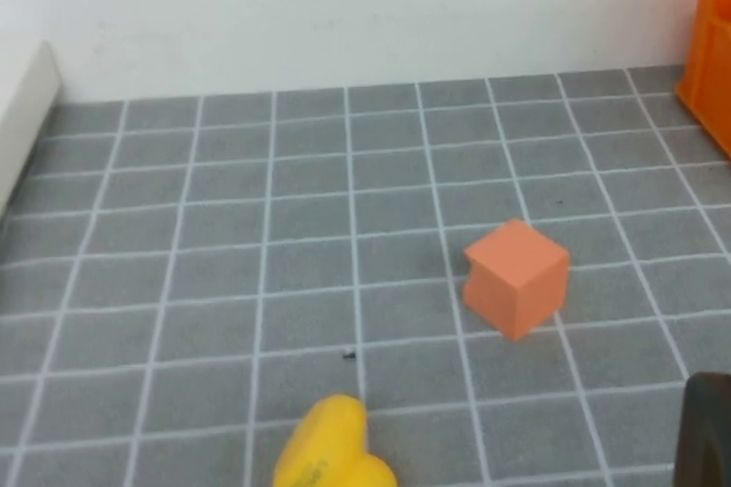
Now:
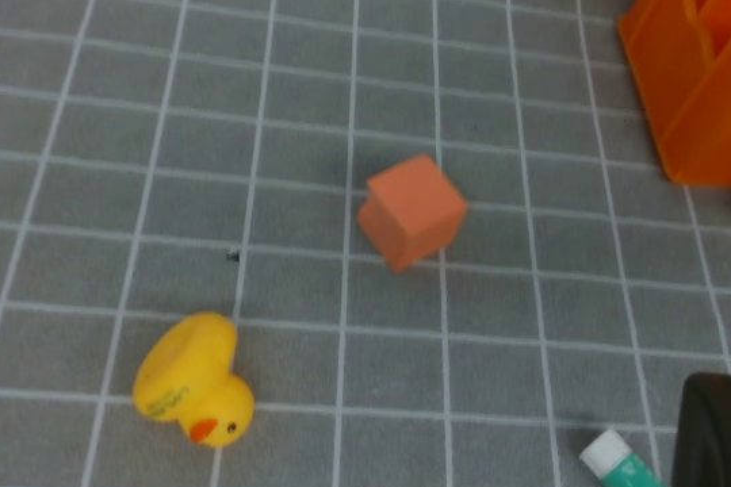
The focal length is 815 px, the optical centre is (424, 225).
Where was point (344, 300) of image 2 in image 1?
[468, 377]
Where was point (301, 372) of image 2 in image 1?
[439, 452]
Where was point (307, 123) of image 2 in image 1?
[399, 230]
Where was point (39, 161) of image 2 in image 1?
[158, 308]
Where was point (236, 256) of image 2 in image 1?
[352, 355]
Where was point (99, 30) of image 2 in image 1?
[198, 194]
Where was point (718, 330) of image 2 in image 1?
out of view
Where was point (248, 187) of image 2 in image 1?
[353, 293]
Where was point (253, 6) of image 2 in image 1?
[331, 148]
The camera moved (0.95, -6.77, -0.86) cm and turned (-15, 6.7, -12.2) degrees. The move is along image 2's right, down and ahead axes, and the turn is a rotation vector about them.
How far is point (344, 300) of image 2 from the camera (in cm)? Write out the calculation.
Same point in image 1: (468, 377)
Lens distortion: small
Without the rotation = (468, 377) rotated by (15, -6.7, 12.2) degrees = (363, 159)
Parallax in y = 159 - 300 = -141 px
Pixels from centre = 159 - 225 = -66 px
Depth = (focal length * move down - pixels from centre * move ahead) / parallax = (815 * (-6.77) - (-66) * (-0.86)) / (-141) = (-5517.55 - 56.76) / (-141) = -5574.31 / (-141) = 39.5 cm
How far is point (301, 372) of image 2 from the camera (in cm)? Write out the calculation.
Same point in image 1: (439, 452)
Lens distortion: small
Without the rotation = (439, 452) rotated by (15, -6.7, 12.2) degrees = (320, 223)
Parallax in y = 223 - 372 = -149 px
Pixels from centre = 223 - 225 = -2 px
Depth = (focal length * move down - pixels from centre * move ahead) / parallax = (815 * (-6.77) - (-2) * (-0.86)) / (-149) = (-5517.55 - 1.72) / (-149) = -5519.27 / (-149) = 37.0 cm
